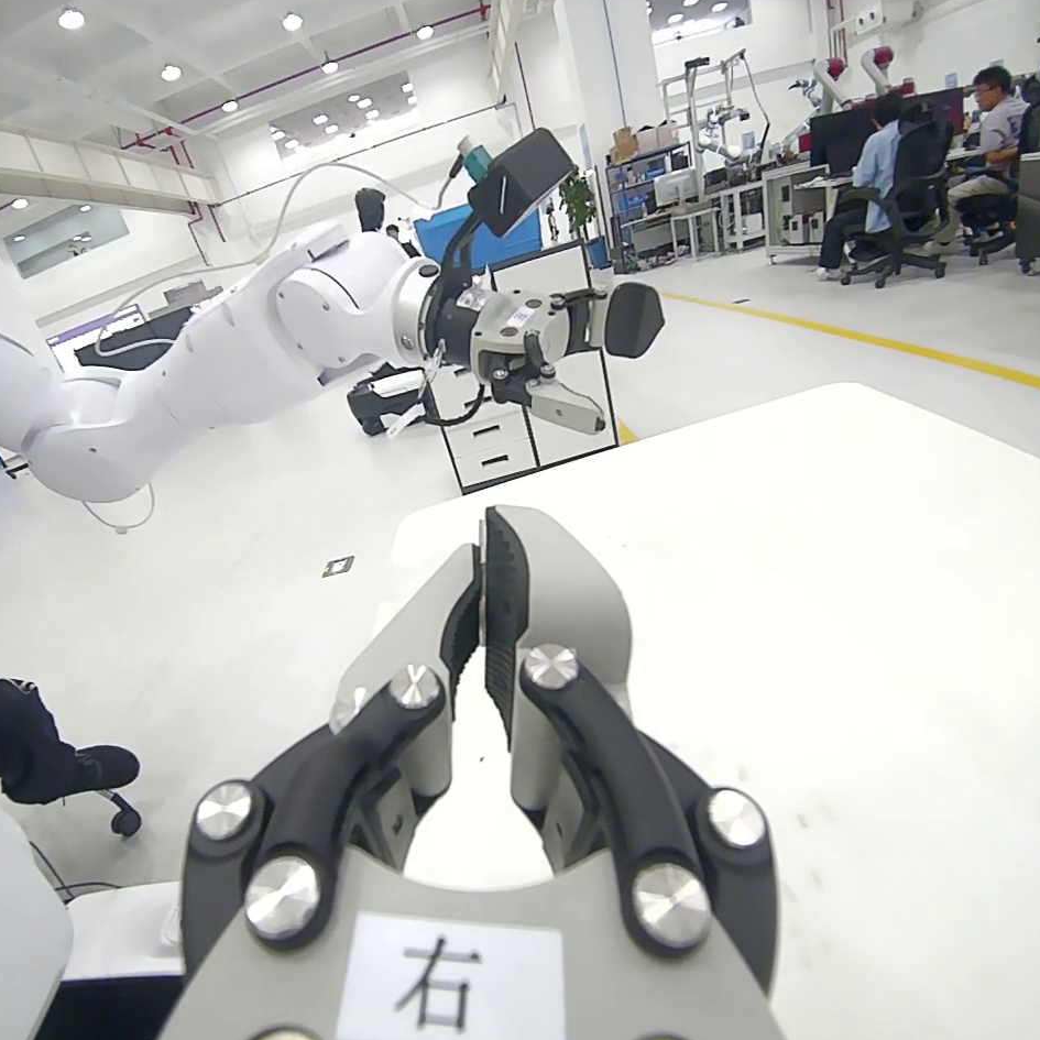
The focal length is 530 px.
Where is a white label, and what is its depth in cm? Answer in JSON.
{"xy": [425, 985], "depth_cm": 5.3}
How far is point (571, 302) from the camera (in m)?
0.376
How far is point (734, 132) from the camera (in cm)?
507.2
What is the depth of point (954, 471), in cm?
41.2
